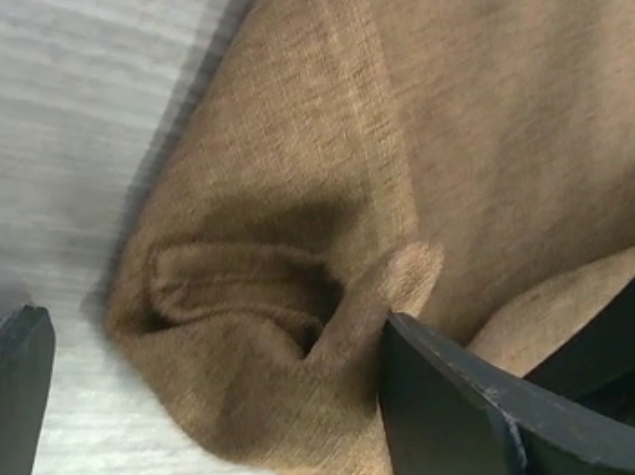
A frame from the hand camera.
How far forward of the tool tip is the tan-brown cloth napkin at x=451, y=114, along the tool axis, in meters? 0.077 m
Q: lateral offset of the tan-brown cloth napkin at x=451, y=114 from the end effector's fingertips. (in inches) right 2.7 in
